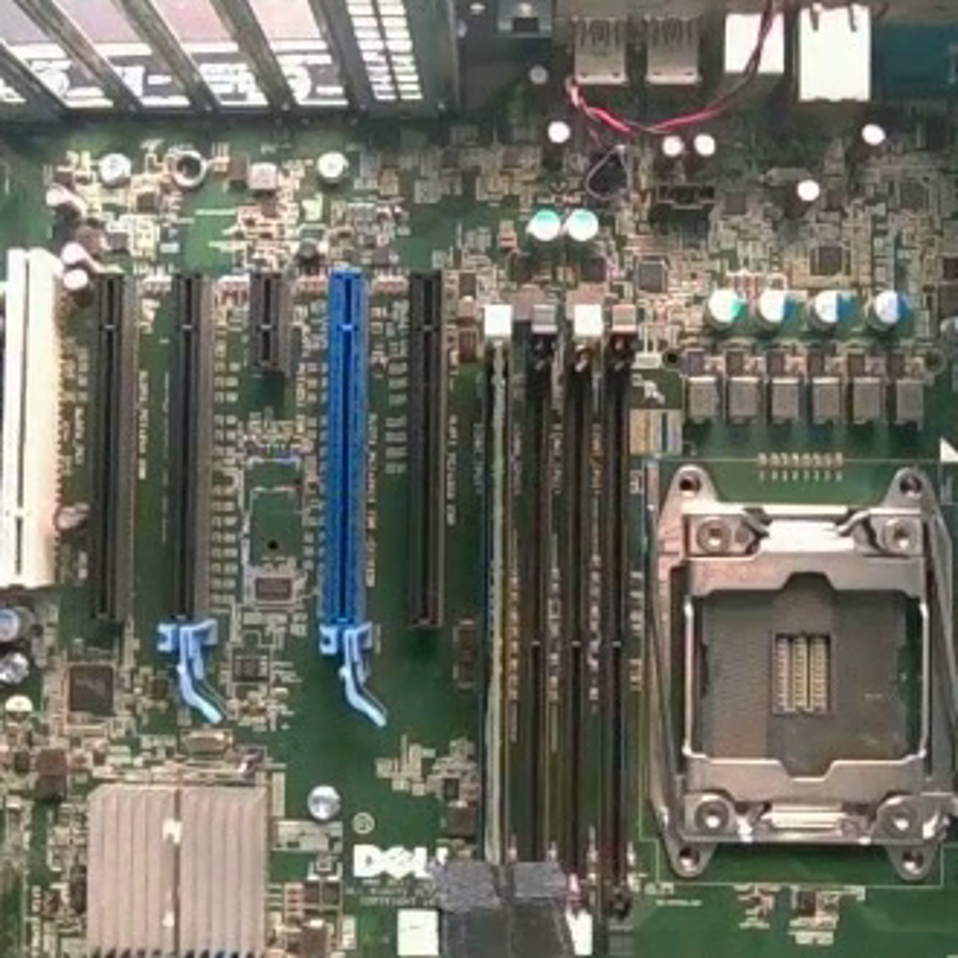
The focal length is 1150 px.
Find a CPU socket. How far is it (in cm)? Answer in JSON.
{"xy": [805, 692], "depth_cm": 29.0}
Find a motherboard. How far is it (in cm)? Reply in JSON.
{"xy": [643, 518], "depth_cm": 29.5}
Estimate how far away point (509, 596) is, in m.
0.295
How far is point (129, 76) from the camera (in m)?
0.284
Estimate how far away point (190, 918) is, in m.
0.287
